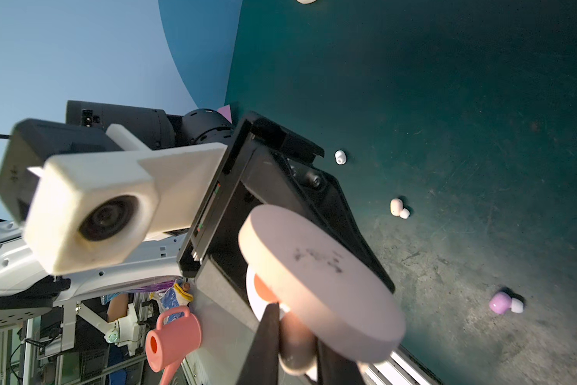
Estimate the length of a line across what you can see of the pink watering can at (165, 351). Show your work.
True size ≈ 11.3 cm
Edge pixels: (146, 339), (181, 362)
Size in the image = √((181 - 146)² + (362 - 339)²) = 42 px
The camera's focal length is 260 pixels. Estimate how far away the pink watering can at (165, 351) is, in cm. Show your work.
Depth = focal length · true size / size in the image = 260 · 11.3 / 42 = 70.0 cm
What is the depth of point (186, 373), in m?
0.82
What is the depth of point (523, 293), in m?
0.26
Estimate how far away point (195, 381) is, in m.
0.78
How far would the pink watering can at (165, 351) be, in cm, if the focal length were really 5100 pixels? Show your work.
Depth = focal length · true size / size in the image = 5100 · 11.3 / 42 = 1372.1 cm
